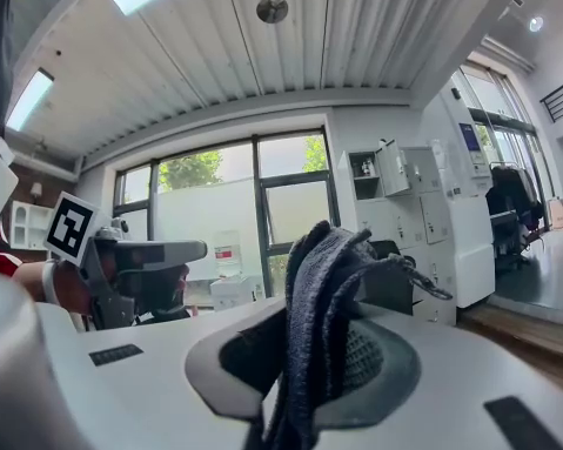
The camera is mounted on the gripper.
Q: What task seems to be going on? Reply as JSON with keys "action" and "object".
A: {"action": "picking up or holding", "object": "dark cloth"}
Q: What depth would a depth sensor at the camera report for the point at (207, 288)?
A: 2.30 metres
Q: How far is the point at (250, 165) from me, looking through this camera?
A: 2.34 metres
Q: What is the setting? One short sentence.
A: It is an indoor room with large windows, lockers and a white table.
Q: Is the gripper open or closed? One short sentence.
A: The gripper in the foreground looks closed on a dark cloth.
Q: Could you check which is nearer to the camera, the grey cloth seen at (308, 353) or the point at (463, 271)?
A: the grey cloth seen at (308, 353)
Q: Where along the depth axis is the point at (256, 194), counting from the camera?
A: 2.23 metres
